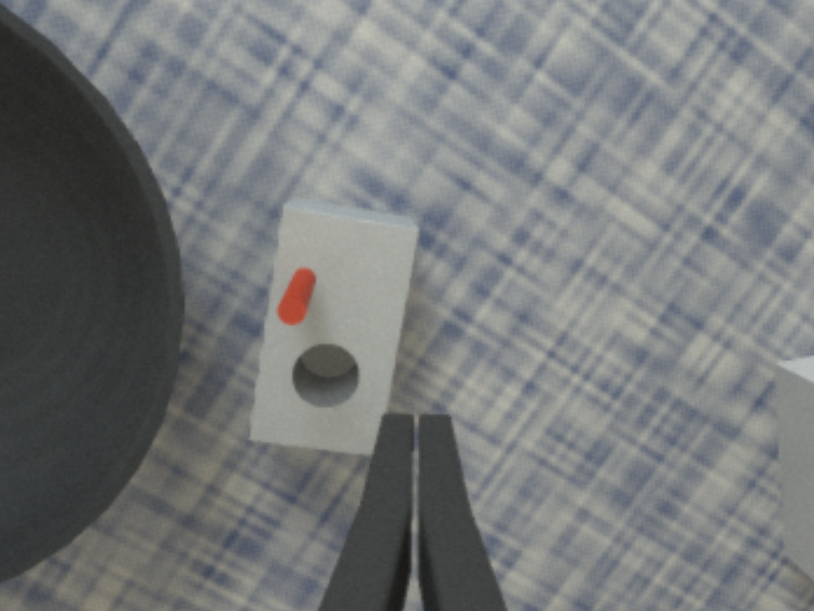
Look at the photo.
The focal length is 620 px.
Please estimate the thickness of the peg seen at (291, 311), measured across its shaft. ~0.6 cm
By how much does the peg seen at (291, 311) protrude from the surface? ~3.5 cm
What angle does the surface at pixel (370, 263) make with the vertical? ~90 degrees
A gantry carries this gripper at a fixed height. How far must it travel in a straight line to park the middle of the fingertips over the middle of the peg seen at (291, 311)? ~3.0 cm
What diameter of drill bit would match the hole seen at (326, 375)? ~1.9 cm
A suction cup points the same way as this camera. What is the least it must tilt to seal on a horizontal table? ~15 degrees
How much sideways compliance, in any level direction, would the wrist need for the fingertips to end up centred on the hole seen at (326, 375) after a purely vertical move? ~2.1 cm
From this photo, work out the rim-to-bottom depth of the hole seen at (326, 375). ~2.4 cm
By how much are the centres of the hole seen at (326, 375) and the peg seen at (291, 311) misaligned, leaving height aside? ~2.8 cm
